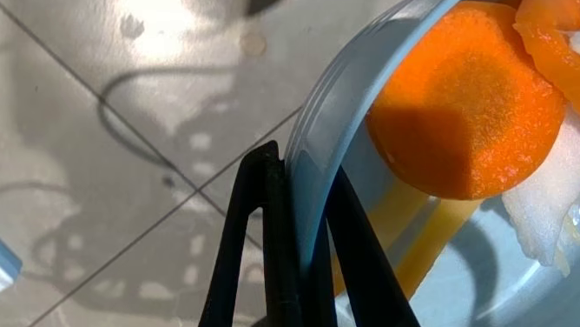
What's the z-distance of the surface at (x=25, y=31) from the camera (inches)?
Around 20.0in.
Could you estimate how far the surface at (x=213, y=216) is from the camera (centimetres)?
Around 62.1cm.
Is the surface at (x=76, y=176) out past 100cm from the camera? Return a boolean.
False
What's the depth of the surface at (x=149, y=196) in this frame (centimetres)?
Around 60.0cm.
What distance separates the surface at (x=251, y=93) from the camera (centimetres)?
Around 56.6cm.
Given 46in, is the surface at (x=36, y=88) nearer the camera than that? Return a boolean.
True
